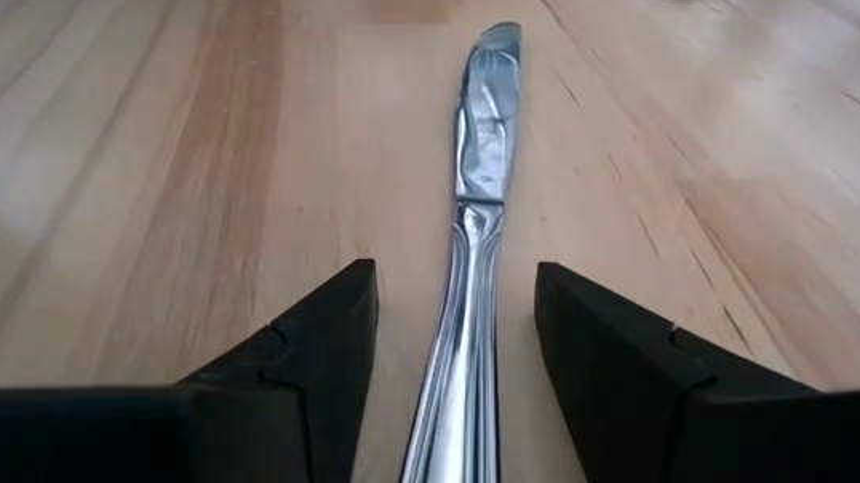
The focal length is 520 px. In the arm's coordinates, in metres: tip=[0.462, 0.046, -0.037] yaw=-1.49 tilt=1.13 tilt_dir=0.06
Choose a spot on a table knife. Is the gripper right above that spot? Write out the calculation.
Table knife: pixel (478, 181)
Spot straight below the gripper: (458, 290)
Gap right in the image ~ 0.008 m
Gap up in the image ~ 0.031 m
Image right, in the arm's axes = (cos(yaw), sin(yaw)) = (cos(-1.49), sin(-1.49)) = (0.081, -0.997)
Image up, in the arm's axes = (-sin(yaw), cos(yaw)) = (0.997, 0.081)
Move = gap right * image right + gap up * image up = 0.008 * (0.081, -0.997) + 0.031 * (0.997, 0.081) = (0.032, -0.005) m
Goal = tip + move = (0.462, 0.046) + (0.032, -0.005) = (0.494, 0.041) m
Distance to move = sqrt(0.032**2 + (-0.005)**2) = 0.032 m
Lined up (within 0.02 m)? 0.032 >= 0.02, so no
